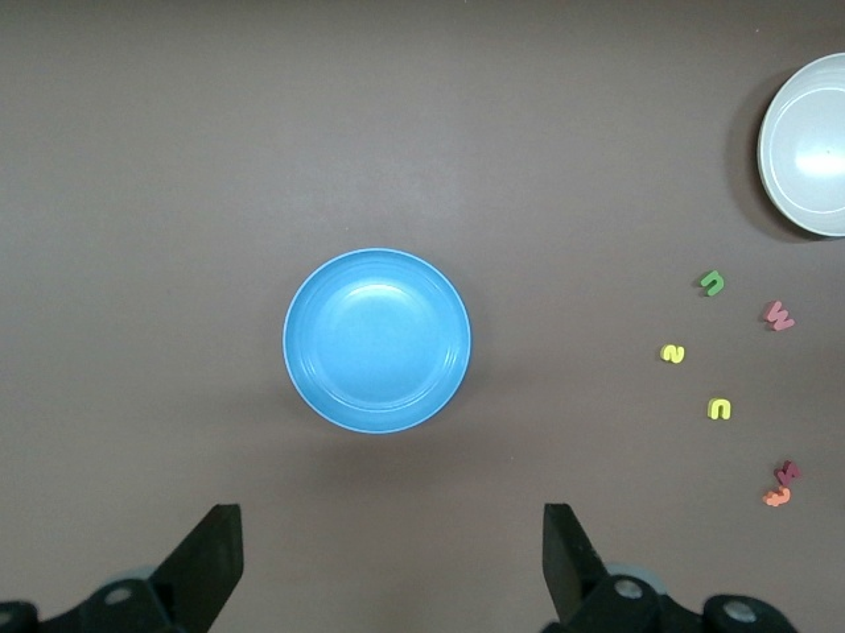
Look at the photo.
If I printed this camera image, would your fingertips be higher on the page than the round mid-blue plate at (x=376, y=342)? No.
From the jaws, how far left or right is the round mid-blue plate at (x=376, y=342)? That's 4.5 centimeters to the left.
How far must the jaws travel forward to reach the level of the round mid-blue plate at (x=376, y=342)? Looks like 39.6 centimeters.
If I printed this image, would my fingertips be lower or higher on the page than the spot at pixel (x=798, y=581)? In the image, the fingertips appear higher than the spot at pixel (x=798, y=581).
